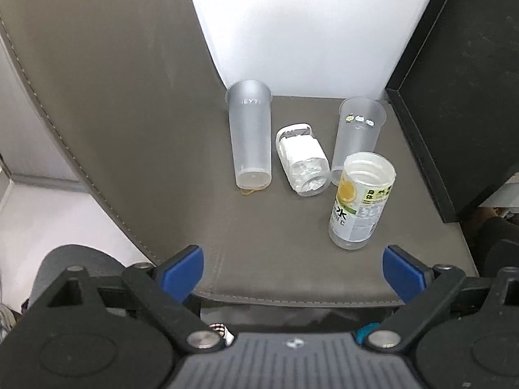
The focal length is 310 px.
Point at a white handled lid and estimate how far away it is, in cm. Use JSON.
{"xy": [300, 158], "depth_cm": 43.2}
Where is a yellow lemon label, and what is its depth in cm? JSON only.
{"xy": [360, 204], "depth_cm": 33.6}
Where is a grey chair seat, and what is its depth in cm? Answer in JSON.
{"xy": [281, 231], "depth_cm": 41.5}
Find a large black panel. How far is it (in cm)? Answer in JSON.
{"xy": [497, 86], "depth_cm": 37.5}
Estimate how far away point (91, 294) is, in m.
0.071
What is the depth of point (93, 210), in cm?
81.2
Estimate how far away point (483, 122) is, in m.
0.408
